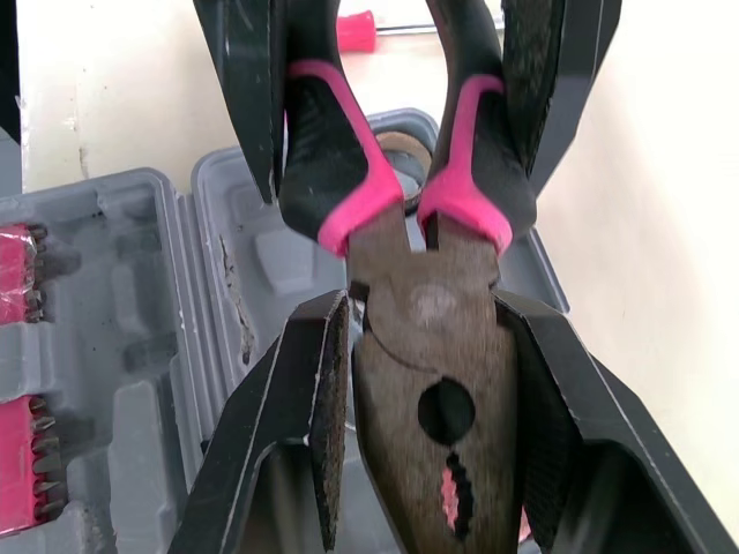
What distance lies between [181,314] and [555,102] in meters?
0.152

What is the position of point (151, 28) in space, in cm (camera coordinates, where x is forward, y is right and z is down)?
(24.6, -12.0, -13.7)

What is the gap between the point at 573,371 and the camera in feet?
0.212

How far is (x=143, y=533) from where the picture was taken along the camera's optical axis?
0.515ft

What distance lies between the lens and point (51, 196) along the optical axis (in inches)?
7.57

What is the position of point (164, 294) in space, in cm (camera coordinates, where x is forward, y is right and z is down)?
(19.0, -8.7, 0.7)

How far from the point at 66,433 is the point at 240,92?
157 millimetres

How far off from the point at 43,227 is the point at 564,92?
209 mm

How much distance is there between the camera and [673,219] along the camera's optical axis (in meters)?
0.221

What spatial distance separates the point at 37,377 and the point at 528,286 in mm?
195

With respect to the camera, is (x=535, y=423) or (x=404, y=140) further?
(x=404, y=140)

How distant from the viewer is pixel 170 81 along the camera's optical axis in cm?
23.6

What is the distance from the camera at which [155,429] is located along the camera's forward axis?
167mm

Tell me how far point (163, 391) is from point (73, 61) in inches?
7.38

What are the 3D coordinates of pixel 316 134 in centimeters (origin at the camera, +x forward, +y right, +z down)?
(8.5, -1.0, -2.7)

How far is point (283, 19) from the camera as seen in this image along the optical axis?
8.3 centimetres

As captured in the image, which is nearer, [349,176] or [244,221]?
[349,176]

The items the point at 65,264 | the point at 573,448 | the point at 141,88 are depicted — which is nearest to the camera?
the point at 573,448

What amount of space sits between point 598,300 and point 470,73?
5.74 inches

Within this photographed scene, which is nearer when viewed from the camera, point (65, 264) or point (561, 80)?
point (561, 80)

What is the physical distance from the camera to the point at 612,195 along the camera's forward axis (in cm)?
22.4

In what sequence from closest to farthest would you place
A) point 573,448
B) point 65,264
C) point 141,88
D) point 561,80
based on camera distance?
point 573,448 → point 561,80 → point 65,264 → point 141,88

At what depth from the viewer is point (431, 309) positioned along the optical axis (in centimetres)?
7.4
